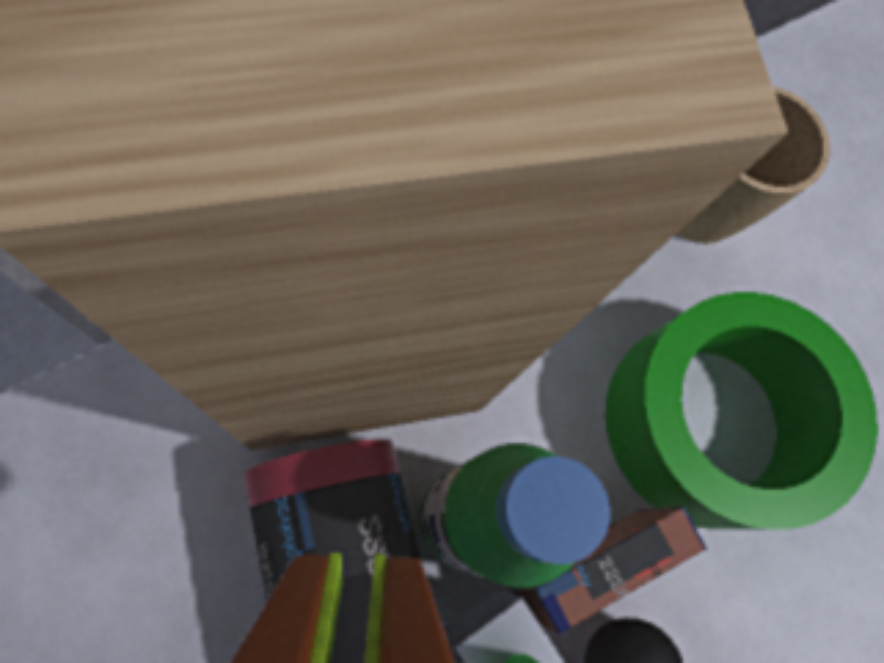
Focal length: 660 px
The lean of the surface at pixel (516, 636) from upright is 90 degrees.
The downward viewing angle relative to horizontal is 71 degrees.
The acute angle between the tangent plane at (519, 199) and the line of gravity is 0 degrees.
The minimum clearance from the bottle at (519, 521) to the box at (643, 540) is 0.01 meters.
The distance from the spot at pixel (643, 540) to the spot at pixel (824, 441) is 0.11 meters.
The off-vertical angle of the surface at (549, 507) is 90 degrees.
